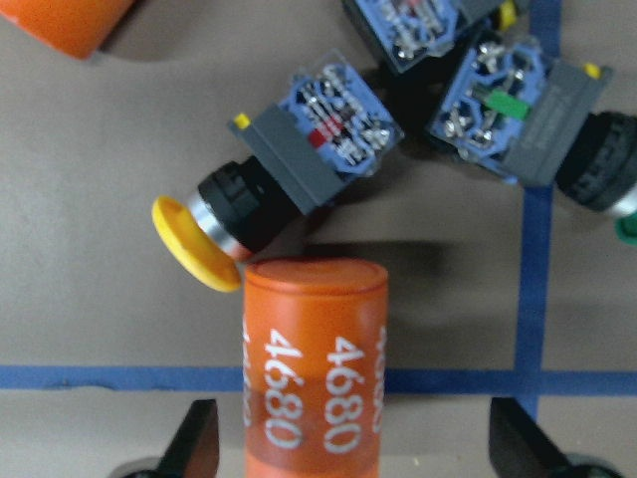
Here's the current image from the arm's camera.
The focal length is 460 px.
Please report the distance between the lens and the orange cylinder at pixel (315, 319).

12.8 centimeters

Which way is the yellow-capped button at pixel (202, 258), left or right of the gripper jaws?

Left

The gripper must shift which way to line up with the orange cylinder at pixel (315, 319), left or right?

Left

